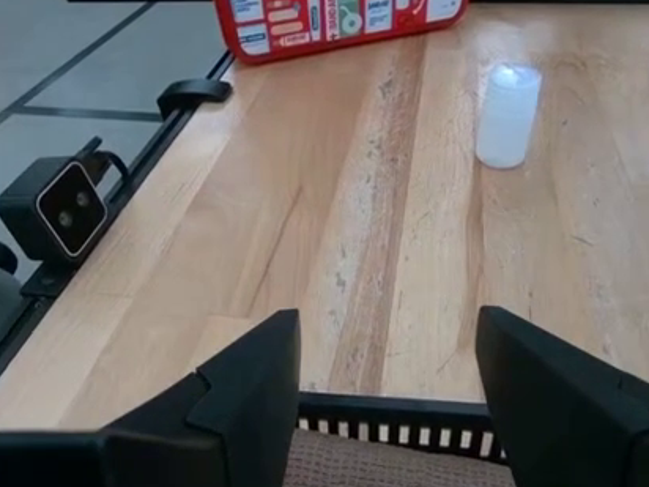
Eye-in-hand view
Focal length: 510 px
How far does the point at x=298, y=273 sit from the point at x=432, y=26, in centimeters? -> I'd say 34.5 cm.
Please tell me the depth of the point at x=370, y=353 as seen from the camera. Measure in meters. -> 0.247 m, roughly.
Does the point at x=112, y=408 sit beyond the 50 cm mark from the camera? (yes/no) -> no
